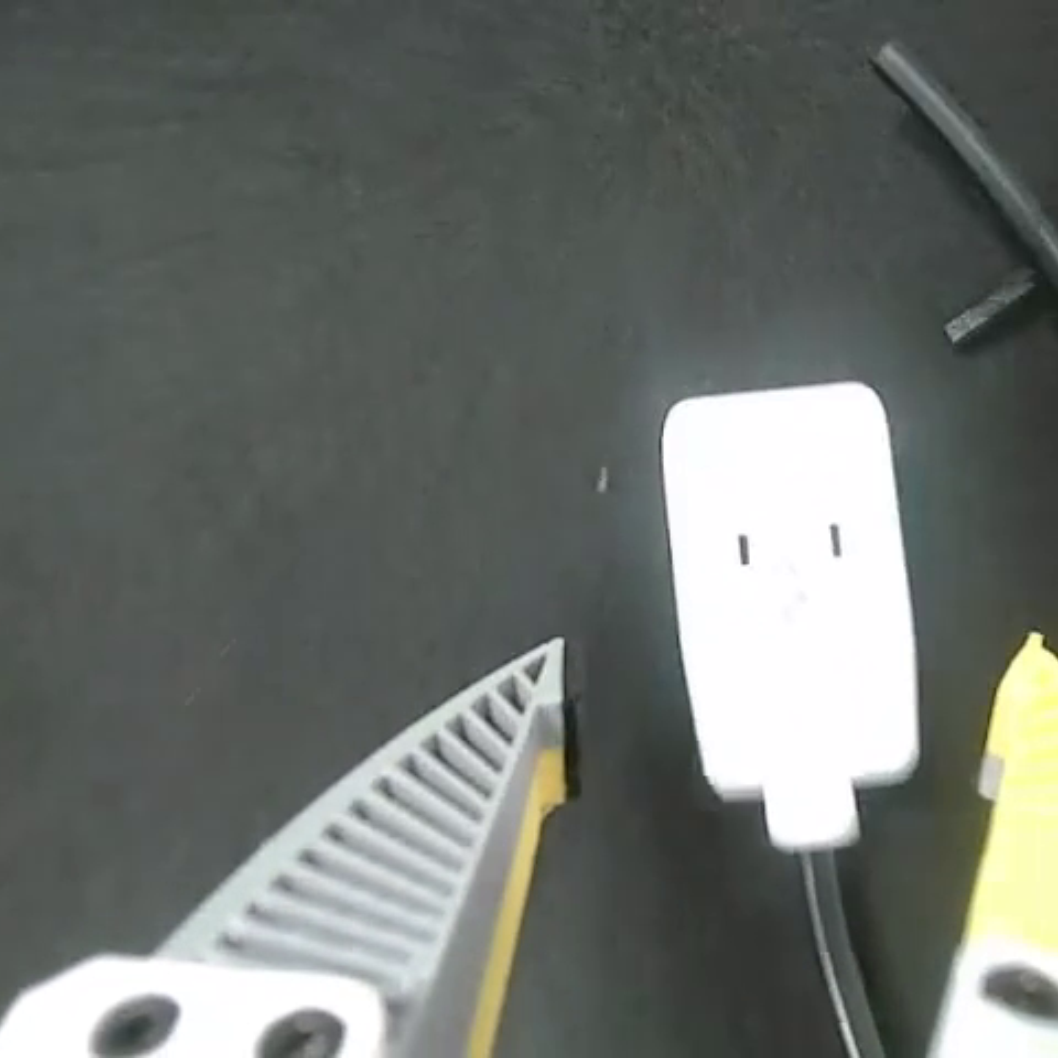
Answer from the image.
Measure the width of the white outlet socket near (790, 583) from the image. No need to be exact. Say it as you would aloud. three centimetres
Please estimate the real-world length of the white outlet socket near (790, 583), taking its longest visible dimension. No need to be exact. Say it as you would aloud. six centimetres
